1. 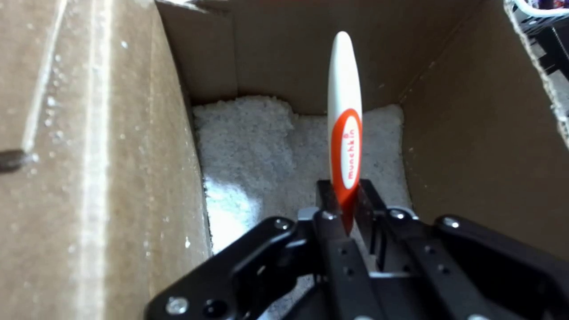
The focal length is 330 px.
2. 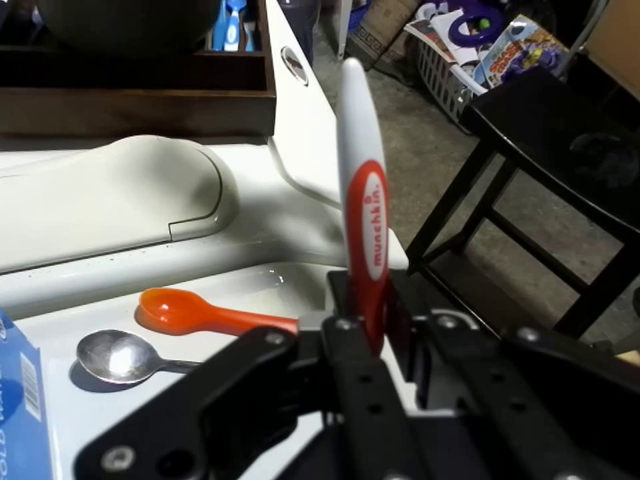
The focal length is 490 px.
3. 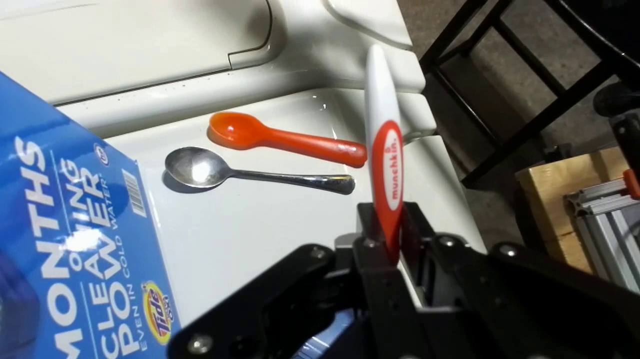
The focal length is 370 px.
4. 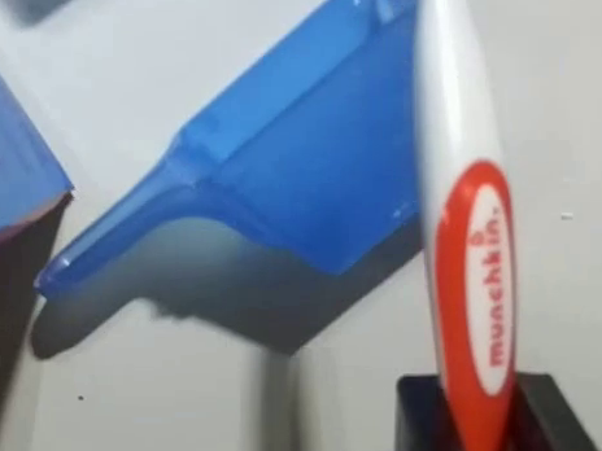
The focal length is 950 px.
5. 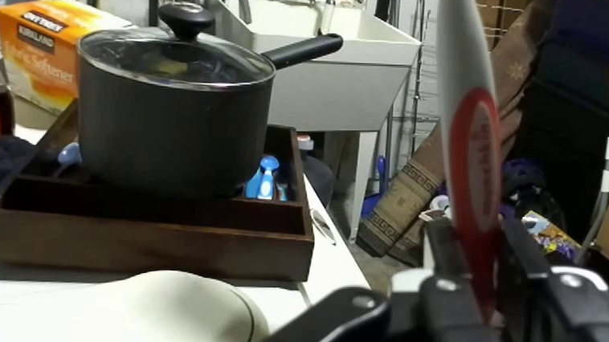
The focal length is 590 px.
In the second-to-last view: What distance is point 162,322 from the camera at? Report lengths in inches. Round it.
11 in.
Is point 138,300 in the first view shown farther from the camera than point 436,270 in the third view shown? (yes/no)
No.
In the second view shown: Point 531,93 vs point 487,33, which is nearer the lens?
Point 531,93.
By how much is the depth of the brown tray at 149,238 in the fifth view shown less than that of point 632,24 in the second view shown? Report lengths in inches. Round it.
37 in.
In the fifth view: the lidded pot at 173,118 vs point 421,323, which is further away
The lidded pot at 173,118.
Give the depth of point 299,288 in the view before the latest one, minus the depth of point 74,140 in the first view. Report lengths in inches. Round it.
9 in.
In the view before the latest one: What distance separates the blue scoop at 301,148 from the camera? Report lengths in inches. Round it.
9 in.
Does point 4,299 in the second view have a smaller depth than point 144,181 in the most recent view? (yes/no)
Yes.
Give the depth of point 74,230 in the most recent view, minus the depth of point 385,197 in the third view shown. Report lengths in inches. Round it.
16 in.
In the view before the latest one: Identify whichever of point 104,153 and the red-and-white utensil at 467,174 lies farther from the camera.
Point 104,153.
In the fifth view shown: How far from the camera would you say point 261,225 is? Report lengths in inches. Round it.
25 in.
